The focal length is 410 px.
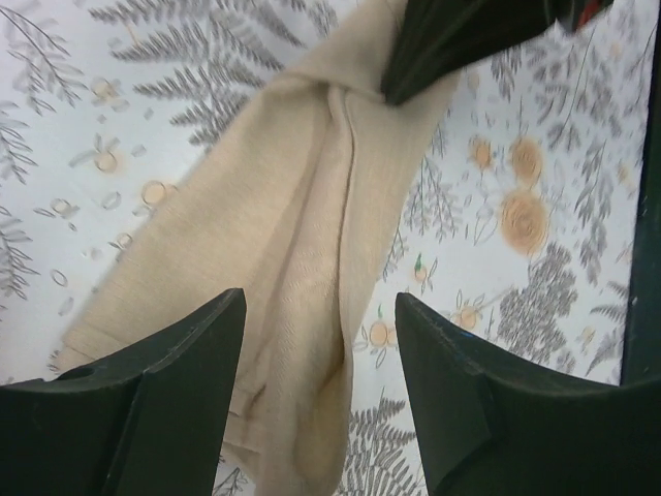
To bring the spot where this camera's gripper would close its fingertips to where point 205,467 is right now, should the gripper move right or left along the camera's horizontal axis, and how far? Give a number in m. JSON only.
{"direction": "left", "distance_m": 0.028}

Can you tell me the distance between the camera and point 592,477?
0.046 metres

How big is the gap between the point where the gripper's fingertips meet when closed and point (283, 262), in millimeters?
55

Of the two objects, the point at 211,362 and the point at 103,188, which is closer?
the point at 211,362

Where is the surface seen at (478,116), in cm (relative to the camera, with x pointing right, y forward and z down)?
(10.0, 25.6, -8.6)

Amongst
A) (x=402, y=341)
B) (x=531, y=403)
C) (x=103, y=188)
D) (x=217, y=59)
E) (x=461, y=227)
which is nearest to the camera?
(x=531, y=403)

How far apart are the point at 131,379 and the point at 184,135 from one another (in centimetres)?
14.8

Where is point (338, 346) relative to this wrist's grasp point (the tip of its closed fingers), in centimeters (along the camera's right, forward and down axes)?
(0.8, 3.0, 2.4)

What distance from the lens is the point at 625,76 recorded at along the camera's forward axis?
1.031 feet

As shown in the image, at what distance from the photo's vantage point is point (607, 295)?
0.940ft

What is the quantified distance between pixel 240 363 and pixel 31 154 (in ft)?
0.413

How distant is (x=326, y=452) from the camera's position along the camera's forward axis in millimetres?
173

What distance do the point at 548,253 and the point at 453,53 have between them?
0.152 metres

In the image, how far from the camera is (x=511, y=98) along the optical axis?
268mm

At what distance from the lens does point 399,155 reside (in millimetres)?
221

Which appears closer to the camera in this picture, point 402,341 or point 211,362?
point 211,362

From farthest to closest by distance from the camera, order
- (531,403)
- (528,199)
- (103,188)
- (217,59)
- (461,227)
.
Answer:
1. (528,199)
2. (461,227)
3. (217,59)
4. (103,188)
5. (531,403)

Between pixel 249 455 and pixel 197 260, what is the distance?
92mm

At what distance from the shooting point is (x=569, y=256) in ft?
0.903

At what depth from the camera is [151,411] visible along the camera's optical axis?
7.0 centimetres

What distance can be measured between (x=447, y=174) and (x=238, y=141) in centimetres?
12.5

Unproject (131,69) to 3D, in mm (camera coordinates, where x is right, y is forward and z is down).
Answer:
(-88, 184, -83)

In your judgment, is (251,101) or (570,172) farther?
(570,172)

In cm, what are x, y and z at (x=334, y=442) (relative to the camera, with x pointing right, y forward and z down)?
(0.5, 17.4, 8.2)

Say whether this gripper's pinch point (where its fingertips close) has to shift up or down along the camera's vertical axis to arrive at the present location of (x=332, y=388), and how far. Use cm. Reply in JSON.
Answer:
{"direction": "down", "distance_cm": 4.2}

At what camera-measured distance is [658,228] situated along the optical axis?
1.029ft

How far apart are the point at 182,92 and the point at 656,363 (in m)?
0.370
